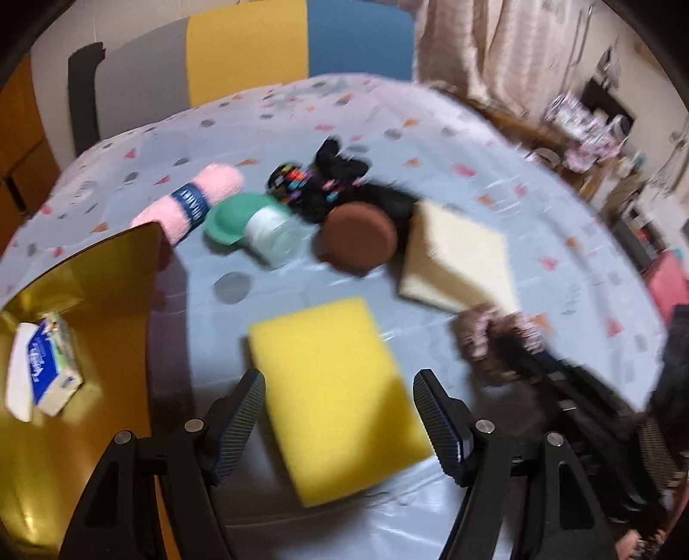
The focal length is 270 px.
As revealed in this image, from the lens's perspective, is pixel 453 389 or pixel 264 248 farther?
pixel 264 248

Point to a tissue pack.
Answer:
[48, 362]

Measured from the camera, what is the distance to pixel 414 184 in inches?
11.69

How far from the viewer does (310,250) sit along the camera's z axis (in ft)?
0.72

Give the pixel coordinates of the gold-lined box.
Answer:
(108, 276)

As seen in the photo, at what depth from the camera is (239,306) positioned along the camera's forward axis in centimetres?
18.2

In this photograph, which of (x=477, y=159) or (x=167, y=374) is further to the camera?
(x=477, y=159)

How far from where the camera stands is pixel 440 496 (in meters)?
0.12

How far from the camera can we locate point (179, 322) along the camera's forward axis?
0.15m

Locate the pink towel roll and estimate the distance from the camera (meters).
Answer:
(190, 207), 0.200 meters

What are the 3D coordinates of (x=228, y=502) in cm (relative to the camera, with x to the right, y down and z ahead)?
(-6.2, 11.2, 10.6)

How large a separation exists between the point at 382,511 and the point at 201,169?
41.0 cm

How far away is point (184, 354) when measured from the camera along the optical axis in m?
0.15

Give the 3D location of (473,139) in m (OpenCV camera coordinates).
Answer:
(0.256, -0.307, 0.388)

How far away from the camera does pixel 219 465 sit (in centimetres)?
6.2

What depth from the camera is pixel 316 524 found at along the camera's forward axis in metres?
0.10

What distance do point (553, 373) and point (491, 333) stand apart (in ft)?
0.18

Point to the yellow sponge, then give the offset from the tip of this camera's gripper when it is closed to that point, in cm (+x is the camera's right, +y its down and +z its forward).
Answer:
(336,388), offset (-0.1, 0.7, -0.7)

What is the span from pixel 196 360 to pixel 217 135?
44.1 cm

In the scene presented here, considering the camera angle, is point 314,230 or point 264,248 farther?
point 314,230

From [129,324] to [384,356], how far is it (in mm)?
191
